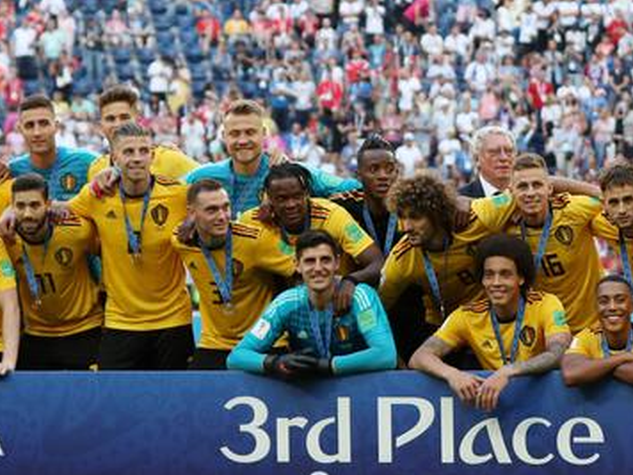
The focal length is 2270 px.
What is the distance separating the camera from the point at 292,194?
10.8 m

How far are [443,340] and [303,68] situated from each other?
21.3m

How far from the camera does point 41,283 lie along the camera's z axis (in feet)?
38.4

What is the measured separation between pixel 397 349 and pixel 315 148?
18.3m

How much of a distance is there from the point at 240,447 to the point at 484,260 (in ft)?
4.83

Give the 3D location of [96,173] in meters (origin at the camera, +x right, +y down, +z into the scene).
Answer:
(-1.14, -0.33, 11.86)

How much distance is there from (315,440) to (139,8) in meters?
23.0

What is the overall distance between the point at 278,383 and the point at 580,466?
1.47 meters

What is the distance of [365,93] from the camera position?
3131cm

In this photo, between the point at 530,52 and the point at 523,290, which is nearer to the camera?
the point at 523,290

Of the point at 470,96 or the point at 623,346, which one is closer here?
the point at 623,346

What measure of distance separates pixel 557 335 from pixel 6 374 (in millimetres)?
2659

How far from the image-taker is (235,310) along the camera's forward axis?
1139cm

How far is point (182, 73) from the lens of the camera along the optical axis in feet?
102

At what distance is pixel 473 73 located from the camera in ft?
104

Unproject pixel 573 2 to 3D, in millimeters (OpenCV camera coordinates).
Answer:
(3790, -3467, 33371)

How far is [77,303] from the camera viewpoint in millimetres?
11833

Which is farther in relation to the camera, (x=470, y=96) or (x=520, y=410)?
(x=470, y=96)

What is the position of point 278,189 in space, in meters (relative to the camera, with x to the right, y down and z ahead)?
(-0.18, -0.23, 10.83)

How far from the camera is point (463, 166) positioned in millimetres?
29370

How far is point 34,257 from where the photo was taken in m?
11.6
